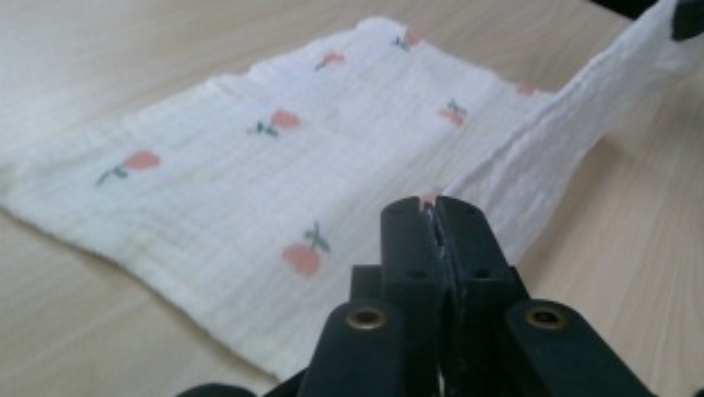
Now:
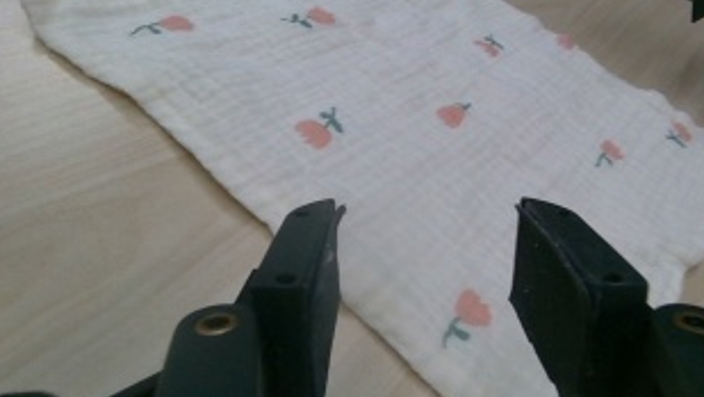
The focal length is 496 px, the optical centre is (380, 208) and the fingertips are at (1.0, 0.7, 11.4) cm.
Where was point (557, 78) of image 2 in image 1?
[525, 133]
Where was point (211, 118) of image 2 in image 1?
[196, 267]
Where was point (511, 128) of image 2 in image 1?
[494, 205]
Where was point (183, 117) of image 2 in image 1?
[167, 271]
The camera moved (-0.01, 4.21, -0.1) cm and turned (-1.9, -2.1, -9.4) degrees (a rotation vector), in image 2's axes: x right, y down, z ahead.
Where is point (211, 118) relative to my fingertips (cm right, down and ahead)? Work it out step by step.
In image 1: (196, 267)
Lens distortion: small
Without the rotation = (196, 267) rotated by (1.9, 2.1, 9.4) degrees = (211, 221)
Shift in y = 221 - 118 = 103 px
Pixels from centre = 221 - 208 = 13 px
Depth = (focal length * move down - pixels from centre * move ahead) / shift = (496 * 4.21 - 13 * (-0.1)) / 103 = (2088.16 - (-1.3)) / 103 = 2089.46 / 103 = 20.3 cm
Right of the camera = (x - centre x) * depth / focal length = (211 - 380) * 20.3 / 496 = -6.9 cm
Down from the camera = (y - centre y) * depth / focal length = (118 - 208) * 20.3 / 496 = -3.7 cm
Offset = (right, down, depth) - fingertips = (-6.9, -3.7, 20.3) - (1.0, 0.7, 11.4) = (-7.9, -4.4, 8.9) cm
Between the fingers? no
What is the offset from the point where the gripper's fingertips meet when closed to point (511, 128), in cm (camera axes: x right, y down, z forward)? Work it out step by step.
In image 1: (494, 205)
Lens distortion: small
Without the rotation = (494, 205) rotated by (1.9, 2.1, 9.4) degrees = (514, 209)
Shift in y = 209 - 128 = 81 px
Pixels from centre = 209 - 208 = 1 px
Depth = (focal length * move down - pixels from centre * move ahead) / shift = (496 * 4.21 - 1 * (-0.1)) / 81 = (2088.16 - (-0.1)) / 81 = 2088.26 / 81 = 25.8 cm
Right of the camera = (x - centre x) * depth / focal length = (511 - 380) * 25.8 / 496 = 6.8 cm
Down from the camera = (y - centre y) * depth / focal length = (128 - 208) * 25.8 / 496 = -4.2 cm
Offset = (right, down, depth) - fingertips = (6.8, -4.2, 25.8) - (1.0, 0.7, 11.4) = (5.8, -4.9, 14.4) cm
Between the fingers? no
